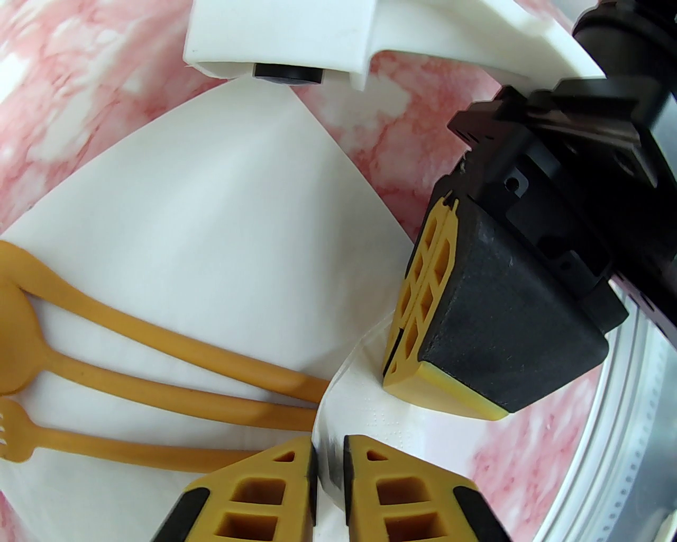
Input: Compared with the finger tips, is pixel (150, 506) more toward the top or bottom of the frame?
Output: bottom
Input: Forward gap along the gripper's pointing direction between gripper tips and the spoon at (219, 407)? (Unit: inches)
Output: approximately 0.5 inches
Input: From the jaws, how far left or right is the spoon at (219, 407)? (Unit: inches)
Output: left by 1.1 inches
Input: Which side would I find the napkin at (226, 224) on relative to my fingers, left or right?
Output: left
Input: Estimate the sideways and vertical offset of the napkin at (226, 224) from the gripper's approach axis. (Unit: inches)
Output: left by 1.1 inches, up by 1.7 inches
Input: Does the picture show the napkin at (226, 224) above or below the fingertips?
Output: above
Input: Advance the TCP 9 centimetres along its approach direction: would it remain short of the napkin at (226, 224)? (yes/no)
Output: no
